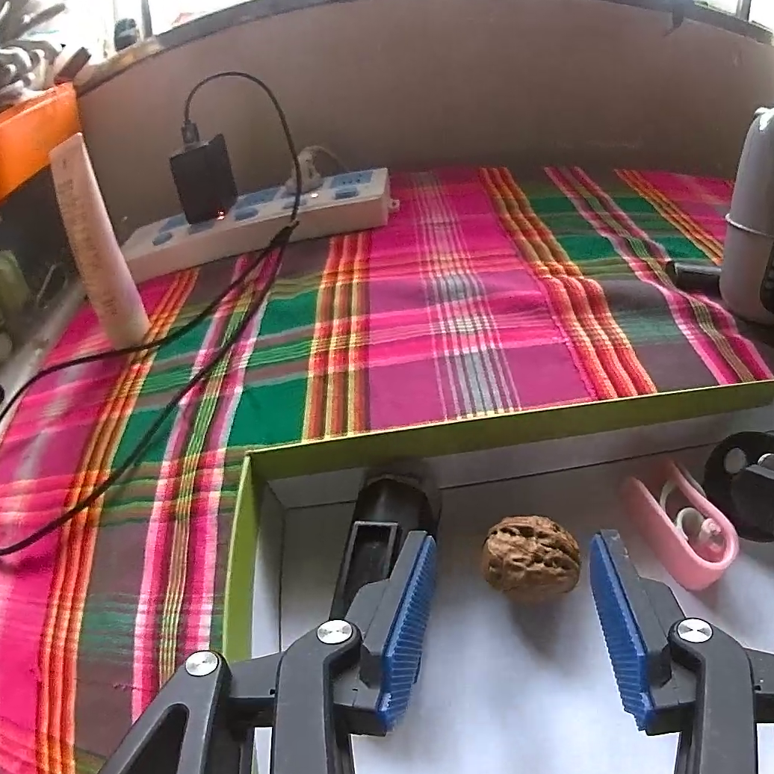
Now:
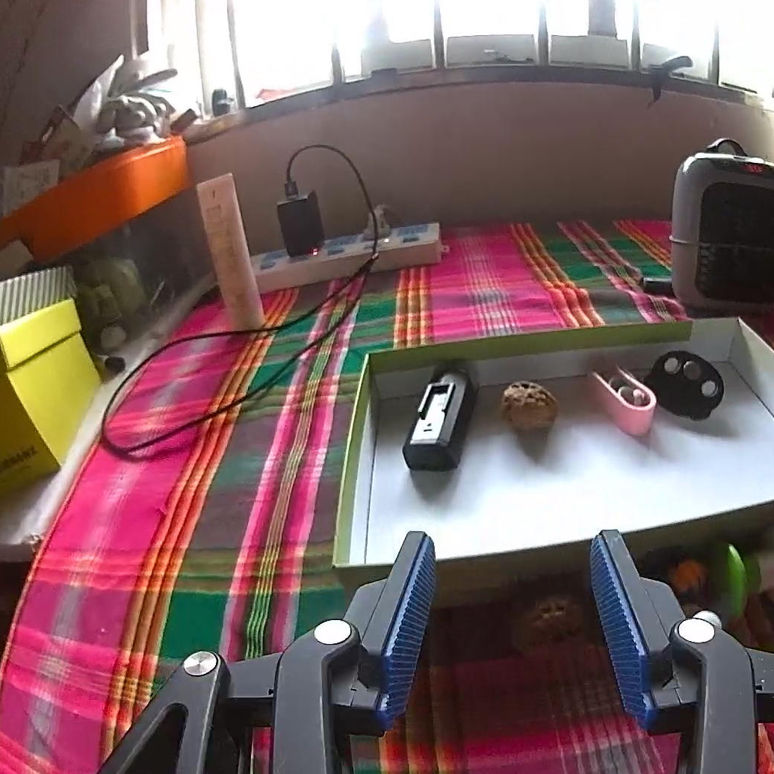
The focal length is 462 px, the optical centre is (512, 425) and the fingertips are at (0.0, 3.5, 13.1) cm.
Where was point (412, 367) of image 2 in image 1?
[327, 468]
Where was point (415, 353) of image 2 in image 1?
[331, 448]
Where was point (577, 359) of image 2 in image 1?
[601, 444]
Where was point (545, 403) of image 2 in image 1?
[561, 568]
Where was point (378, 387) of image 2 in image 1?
[276, 495]
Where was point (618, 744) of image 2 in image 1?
out of view
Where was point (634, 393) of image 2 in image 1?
[703, 525]
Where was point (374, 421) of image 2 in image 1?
[274, 555]
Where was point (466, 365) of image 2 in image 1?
[418, 468]
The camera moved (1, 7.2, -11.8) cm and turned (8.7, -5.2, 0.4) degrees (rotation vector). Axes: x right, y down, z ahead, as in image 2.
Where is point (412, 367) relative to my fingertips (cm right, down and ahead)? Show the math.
In image 1: (327, 468)
Lens distortion: small
With the camera's turn undone = (327, 468) rotated by (-8.7, 5.2, -0.4) degrees = (371, 539)
Disparity in y = 539 - 367 = 172 px
Pixels from centre = 539 - 425 = 114 px
Depth = (focal length * move down - pixels from centre * move ahead) / disparity = (462 * 7.2 - 114 * (-11.8)) / 172 = (3326.4 - (-1345.2)) / 172 = 4671.6 / 172 = 27.2 cm
Right of the camera = (x - centre x) * depth / focal length = (412 - 512) * 27.2 / 462 = -5.9 cm
Down from the camera = (y - centre y) * depth / focal length = (367 - 425) * 27.2 / 462 = -3.4 cm
From the fingertips = (right, down, depth) - fingertips = (-5.9, -3.4, 27.2) - (0.0, 3.5, 13.1) = (-5.9, -6.9, 14.1) cm
Between the fingers? no
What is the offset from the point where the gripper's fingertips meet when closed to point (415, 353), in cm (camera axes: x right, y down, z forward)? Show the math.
In image 1: (331, 448)
Lens distortion: small
With the camera's turn undone = (331, 448) rotated by (-8.7, 5.2, -0.4) degrees = (375, 519)
Disparity in y = 519 - 353 = 166 px
Pixels from centre = 519 - 425 = 94 px
Depth = (focal length * move down - pixels from centre * move ahead) / disparity = (462 * 7.2 - 94 * (-11.8)) / 166 = (3326.4 - (-1109.2)) / 166 = 4435.6 / 166 = 26.7 cm
Right of the camera: about -5.7 cm
Down from the camera: about -4.3 cm
From the fingertips = (right, down, depth) - fingertips = (-5.7, -4.3, 26.7) - (0.0, 3.5, 13.1) = (-5.7, -7.8, 13.6) cm
Between the fingers? no
